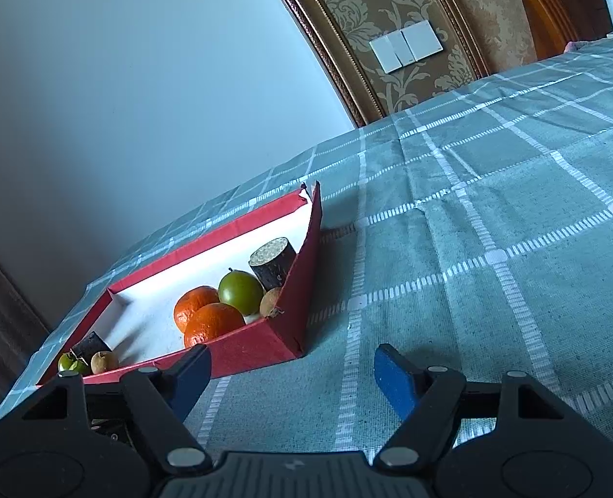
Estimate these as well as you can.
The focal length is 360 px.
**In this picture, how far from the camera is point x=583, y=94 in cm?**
roughly 29.9 cm

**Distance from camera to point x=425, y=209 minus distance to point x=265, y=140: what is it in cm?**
roughly -62.0 cm

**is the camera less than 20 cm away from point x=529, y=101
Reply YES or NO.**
NO

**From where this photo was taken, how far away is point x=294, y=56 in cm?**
roughly 81.2 cm

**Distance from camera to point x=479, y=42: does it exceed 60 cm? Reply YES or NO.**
YES

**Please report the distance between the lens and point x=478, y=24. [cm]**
roughly 77.7 cm

